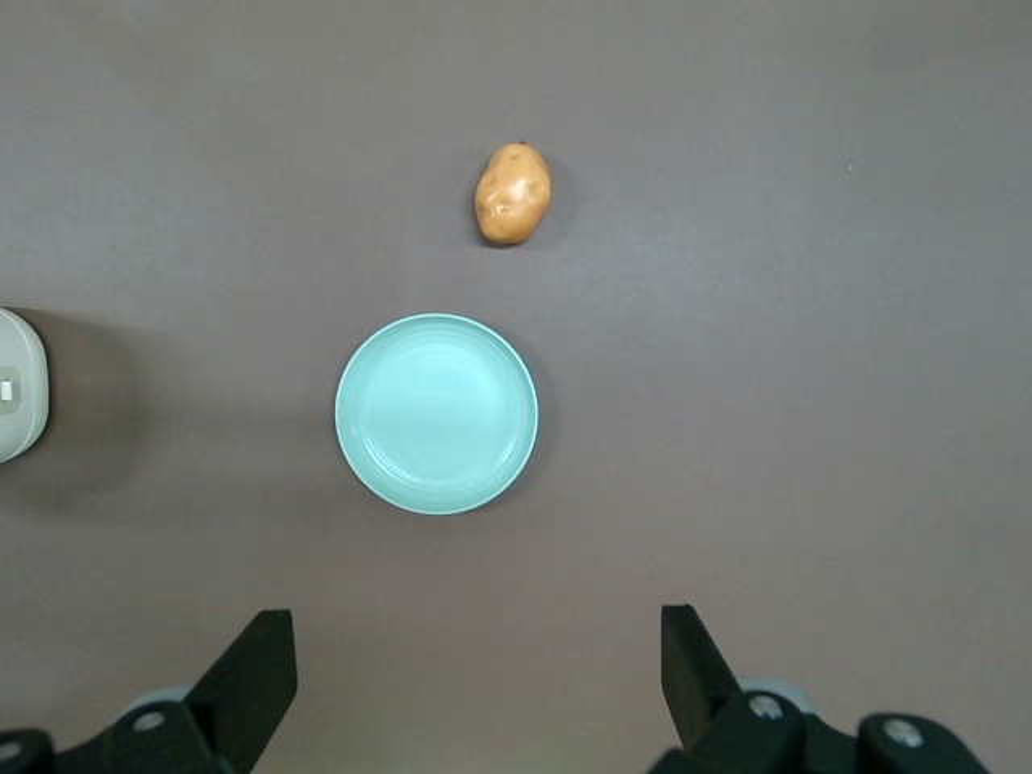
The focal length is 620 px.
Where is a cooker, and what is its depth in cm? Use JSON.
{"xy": [18, 408], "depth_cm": 57.2}
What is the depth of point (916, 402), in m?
0.634
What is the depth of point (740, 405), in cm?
63.2
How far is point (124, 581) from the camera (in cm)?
64.5
